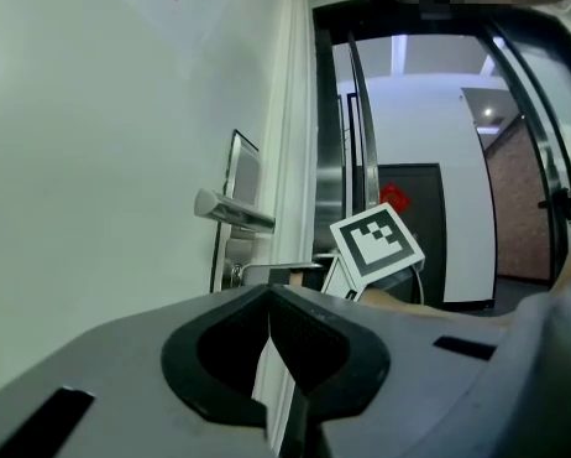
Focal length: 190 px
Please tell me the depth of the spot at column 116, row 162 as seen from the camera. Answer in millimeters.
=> ~103mm
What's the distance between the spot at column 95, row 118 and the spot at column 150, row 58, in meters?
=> ~0.082m
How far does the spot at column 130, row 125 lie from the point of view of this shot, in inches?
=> ~4.1in
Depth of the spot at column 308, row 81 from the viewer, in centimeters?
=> ~40.4cm
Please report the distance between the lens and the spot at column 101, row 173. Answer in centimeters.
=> ~9.4cm
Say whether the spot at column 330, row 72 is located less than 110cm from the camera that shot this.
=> yes
